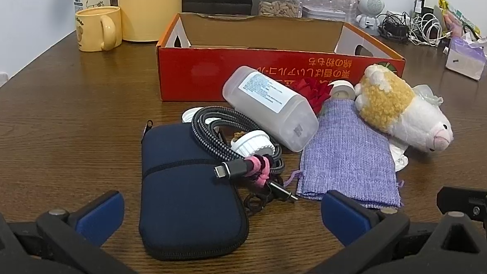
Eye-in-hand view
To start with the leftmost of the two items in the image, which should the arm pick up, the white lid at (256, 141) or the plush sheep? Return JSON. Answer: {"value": "the white lid"}
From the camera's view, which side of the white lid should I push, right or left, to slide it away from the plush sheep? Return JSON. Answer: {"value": "right"}
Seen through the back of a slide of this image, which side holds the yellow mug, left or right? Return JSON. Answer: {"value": "right"}
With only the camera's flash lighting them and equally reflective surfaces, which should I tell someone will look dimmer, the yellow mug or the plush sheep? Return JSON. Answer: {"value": "the yellow mug"}
